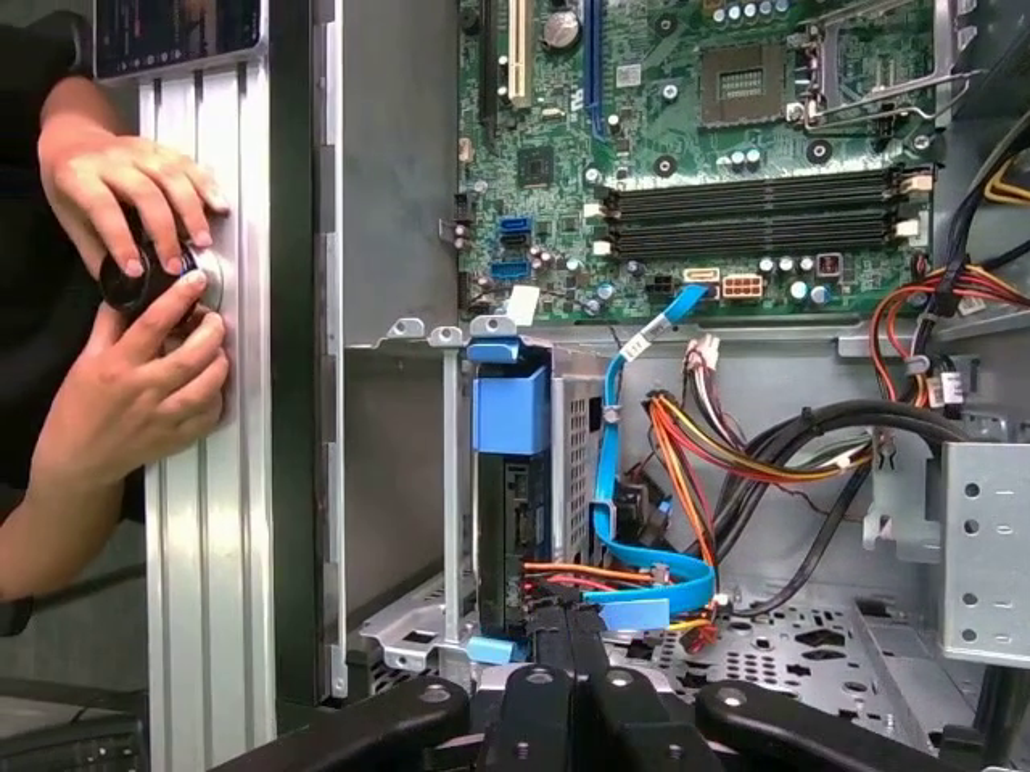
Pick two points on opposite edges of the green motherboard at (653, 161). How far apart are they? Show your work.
Real span ≈ 24.7 cm
Opposite edges: (459, 161), (929, 161)
Span in pixels = 929 - 459 = 470 px
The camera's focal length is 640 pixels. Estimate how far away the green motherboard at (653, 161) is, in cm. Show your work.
Distance = focal length * real span / span in pixels = 640 * 24.7 / 470 = 33.6 cm
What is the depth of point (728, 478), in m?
0.30
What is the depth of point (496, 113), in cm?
37.5
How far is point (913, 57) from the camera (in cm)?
30.5
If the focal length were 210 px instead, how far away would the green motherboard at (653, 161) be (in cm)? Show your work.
Distance = focal length * real span / span in pixels = 210 * 24.7 / 470 = 11.0 cm
